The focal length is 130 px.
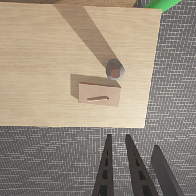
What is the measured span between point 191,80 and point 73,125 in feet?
4.274

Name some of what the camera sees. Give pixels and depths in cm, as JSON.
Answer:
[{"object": "bottle", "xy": [114, 69], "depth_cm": 38.4}, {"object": "pen", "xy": [98, 99], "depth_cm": 55.8}]

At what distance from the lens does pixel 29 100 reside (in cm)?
61.8

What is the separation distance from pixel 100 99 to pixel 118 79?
156 mm

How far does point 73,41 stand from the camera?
1.668 feet

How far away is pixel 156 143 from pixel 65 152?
120.4 cm

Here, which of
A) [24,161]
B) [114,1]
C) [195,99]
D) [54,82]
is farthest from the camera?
[24,161]

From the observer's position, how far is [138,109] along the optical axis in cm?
59.5

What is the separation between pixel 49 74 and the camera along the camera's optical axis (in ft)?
1.854

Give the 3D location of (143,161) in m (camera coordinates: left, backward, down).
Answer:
(-0.635, -1.711, 0.875)

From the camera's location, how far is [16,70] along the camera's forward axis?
1.871ft

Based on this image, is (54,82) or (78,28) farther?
(54,82)

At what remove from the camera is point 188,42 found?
113.2 centimetres

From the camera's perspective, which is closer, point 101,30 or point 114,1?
point 101,30

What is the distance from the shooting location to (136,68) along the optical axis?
524mm

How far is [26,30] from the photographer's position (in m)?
0.508

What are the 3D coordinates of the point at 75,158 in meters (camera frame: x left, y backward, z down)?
(0.306, -1.769, 0.829)

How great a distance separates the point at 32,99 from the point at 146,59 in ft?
1.755
